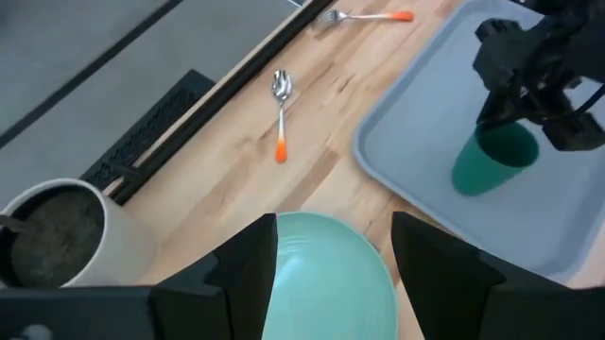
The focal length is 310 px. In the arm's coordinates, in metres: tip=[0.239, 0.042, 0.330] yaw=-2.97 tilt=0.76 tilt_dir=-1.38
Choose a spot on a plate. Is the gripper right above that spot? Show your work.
Plate: pixel (333, 303)
Where the gripper would land: (318, 286)
Gap right in the image ≈ 0.020 m
Gap up in the image ≈ -0.022 m
Image right, in the arm's axes = (cos(yaw), sin(yaw)) = (cos(-2.97), sin(-2.97)) = (-0.985, -0.171)
Image up, in the arm's axes = (-sin(yaw), cos(yaw)) = (0.171, -0.985)
Move = gap right · image right + gap up · image up = 0.020 · (-0.985, -0.171) + (-0.022) · (0.171, -0.985) = (-0.023, 0.018) m
Goal = tip + move = (0.239, 0.042) + (-0.023, 0.018) = (0.216, 0.060) m
Distance to move = √((-0.023)² + 0.018²) = 0.029 m
Lined up (within 0.02 m)? 0.029 ≥ 0.02, so no
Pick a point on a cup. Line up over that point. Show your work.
Cup: pixel (501, 150)
Where the gripper would land: (318, 286)
Gap right in the image ≈ 0.245 m
Gap up in the image ≈ 0.162 m
Image right, in the arm's axes = (cos(yaw), sin(yaw)) = (cos(-2.97), sin(-2.97)) = (-0.985, -0.171)
Image up, in the arm's axes = (-sin(yaw), cos(yaw)) = (0.171, -0.985)
Move = gap right · image right + gap up · image up = 0.245 · (-0.985, -0.171) + 0.162 · (0.171, -0.985) = (-0.214, -0.201) m
Goal = tip + move = (0.239, 0.042) + (-0.214, -0.201) = (0.025, -0.159) m
Distance to move = √((-0.214)² + (-0.201)²) = 0.294 m
Lined up to begin with (within 0.02 m)? 0.294 ≥ 0.02, so no
